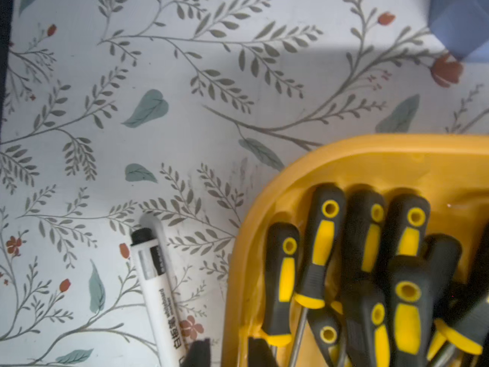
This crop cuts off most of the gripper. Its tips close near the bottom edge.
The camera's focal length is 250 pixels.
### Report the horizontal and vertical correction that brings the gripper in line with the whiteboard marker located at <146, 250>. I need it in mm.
Approximately 46 mm left and 0 mm up.

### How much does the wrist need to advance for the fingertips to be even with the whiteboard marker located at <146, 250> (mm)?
That'd be 60 mm.

